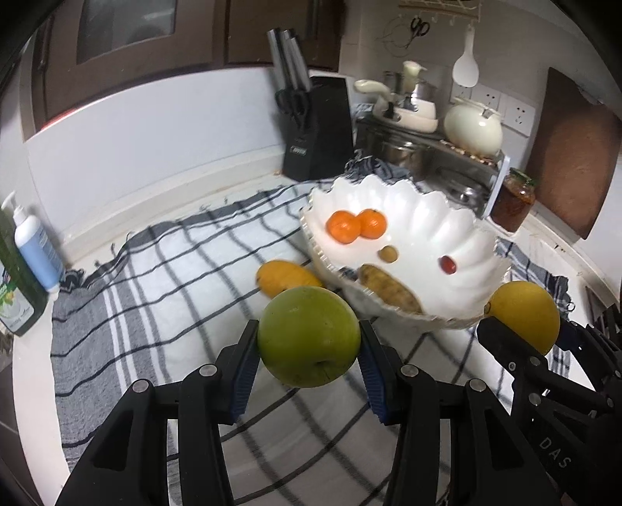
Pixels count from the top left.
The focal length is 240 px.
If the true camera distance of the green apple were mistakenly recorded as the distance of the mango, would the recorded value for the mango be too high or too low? Too low
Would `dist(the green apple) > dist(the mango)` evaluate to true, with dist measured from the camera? No
